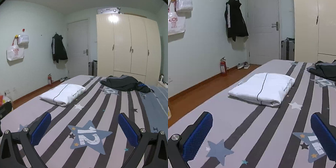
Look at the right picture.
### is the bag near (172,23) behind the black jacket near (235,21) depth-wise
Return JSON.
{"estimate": false}

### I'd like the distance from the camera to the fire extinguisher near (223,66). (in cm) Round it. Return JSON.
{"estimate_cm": 222}

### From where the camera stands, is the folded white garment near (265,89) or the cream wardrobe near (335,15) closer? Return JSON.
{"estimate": "folded white garment"}

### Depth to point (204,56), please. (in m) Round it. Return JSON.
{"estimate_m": 1.88}

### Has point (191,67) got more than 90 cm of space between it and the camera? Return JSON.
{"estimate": true}

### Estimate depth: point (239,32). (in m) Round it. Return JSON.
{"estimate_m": 2.30}

